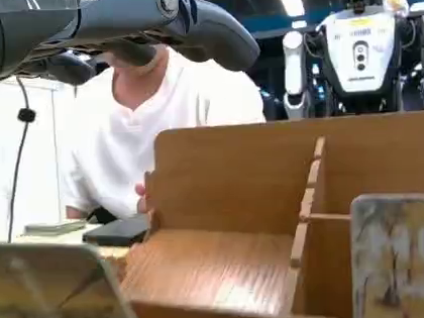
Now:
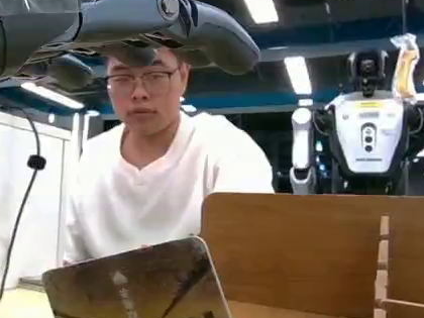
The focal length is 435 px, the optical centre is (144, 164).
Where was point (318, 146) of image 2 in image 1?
[314, 69]
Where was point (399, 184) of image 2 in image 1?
[393, 100]
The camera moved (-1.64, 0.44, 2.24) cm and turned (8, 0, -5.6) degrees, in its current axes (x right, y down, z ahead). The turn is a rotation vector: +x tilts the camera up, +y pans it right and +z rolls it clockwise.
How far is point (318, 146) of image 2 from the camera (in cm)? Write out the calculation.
Same point in image 1: (314, 69)
Lens distortion: small
Corrected for the turn = (314, 69) rotated by (-8, 0, 5.6) degrees = (316, 148)
Parallax in x = 316 - 318 = -2 px, too small to triangulate
Depth ~ 195.2 cm
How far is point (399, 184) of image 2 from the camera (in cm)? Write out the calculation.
Same point in image 1: (393, 100)
Lens distortion: small
Corrected for the turn = (393, 100) rotated by (-8, 0, 5.6) degrees = (393, 185)
Parallax in x = 393 - 399 = -6 px, too small to triangulate
Depth ~ 177.3 cm
